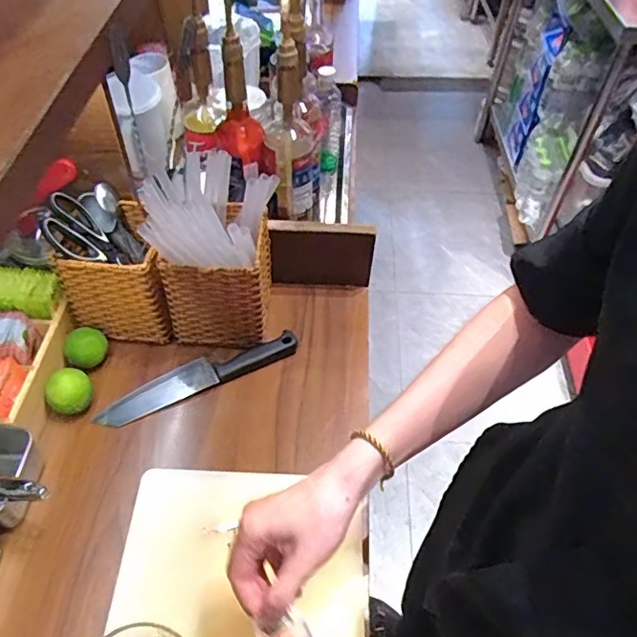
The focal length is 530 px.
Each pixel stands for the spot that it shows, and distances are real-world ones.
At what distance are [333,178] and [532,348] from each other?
768 mm

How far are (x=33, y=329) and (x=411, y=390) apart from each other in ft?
1.594

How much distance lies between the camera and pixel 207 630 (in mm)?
473

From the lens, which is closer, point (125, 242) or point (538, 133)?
point (125, 242)

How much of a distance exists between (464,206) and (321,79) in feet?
4.329

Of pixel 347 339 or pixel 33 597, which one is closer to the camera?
pixel 33 597

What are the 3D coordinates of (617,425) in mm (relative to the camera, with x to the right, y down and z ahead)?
(155, 57, 284)

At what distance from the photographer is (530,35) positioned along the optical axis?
7.144ft

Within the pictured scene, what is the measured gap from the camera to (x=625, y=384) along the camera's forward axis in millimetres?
278

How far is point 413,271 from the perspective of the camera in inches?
75.32

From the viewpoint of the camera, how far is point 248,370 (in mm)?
677

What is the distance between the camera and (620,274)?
0.924ft

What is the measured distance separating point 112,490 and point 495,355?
43.9 centimetres

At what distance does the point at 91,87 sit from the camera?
520 millimetres

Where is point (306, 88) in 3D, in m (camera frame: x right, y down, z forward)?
(-0.023, -0.373, 0.927)

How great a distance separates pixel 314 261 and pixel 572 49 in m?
1.417

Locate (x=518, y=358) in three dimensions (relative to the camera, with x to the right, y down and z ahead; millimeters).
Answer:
(150, 32, 413)

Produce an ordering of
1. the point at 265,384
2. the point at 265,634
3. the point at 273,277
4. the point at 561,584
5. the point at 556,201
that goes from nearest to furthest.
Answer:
the point at 561,584, the point at 265,634, the point at 265,384, the point at 273,277, the point at 556,201

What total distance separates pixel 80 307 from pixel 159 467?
232mm

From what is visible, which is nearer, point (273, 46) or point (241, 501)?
point (241, 501)

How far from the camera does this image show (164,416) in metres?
0.637

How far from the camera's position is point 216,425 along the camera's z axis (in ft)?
2.092

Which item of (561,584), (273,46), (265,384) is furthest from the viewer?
(273,46)
